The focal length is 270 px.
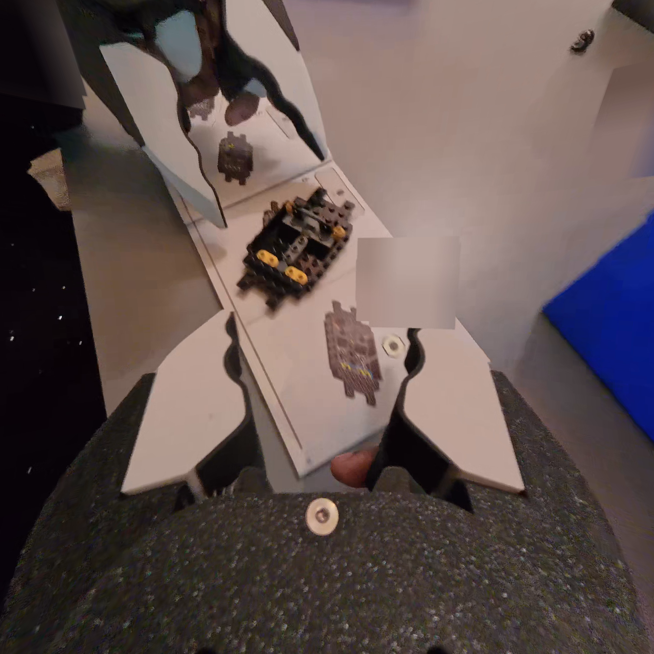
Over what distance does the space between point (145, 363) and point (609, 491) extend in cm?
27.1

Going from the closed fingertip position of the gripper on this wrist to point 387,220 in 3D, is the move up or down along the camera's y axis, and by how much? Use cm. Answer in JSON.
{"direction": "up", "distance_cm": 7.0}

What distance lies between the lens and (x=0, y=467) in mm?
167

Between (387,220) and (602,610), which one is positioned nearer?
(602,610)

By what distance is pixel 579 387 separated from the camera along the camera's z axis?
15.9 cm

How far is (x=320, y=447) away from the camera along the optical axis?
6.06 inches

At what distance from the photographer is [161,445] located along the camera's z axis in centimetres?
6.6

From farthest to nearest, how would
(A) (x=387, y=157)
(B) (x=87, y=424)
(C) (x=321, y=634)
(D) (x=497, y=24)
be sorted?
(D) (x=497, y=24) → (A) (x=387, y=157) → (B) (x=87, y=424) → (C) (x=321, y=634)

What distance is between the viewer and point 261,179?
0.22m

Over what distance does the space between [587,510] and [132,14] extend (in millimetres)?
252

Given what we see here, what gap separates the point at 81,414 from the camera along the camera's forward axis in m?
0.19

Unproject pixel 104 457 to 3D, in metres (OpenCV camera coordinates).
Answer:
(-0.051, 0.030, 0.064)

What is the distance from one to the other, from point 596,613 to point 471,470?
24mm

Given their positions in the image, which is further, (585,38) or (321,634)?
(585,38)

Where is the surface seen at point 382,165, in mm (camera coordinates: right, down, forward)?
(45, -131, 223)

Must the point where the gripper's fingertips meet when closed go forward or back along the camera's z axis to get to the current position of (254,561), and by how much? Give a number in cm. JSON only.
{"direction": "back", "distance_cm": 10.0}

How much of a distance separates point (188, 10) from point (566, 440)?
30.8 centimetres

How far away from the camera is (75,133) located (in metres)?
0.25

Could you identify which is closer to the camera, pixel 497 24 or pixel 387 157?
pixel 387 157

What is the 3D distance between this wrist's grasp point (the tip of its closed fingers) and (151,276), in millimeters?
139

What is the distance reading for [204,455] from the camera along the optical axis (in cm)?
6.4

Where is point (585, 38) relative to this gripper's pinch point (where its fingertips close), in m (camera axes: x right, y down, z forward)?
(0.236, -0.252, 0.105)

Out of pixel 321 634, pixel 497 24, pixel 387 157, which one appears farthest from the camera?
pixel 497 24

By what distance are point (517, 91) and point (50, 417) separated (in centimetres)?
44.8

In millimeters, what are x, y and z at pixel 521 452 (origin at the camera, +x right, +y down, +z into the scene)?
(45, 29, 64)

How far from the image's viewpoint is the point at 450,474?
0.06 m

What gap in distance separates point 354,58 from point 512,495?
0.37 m
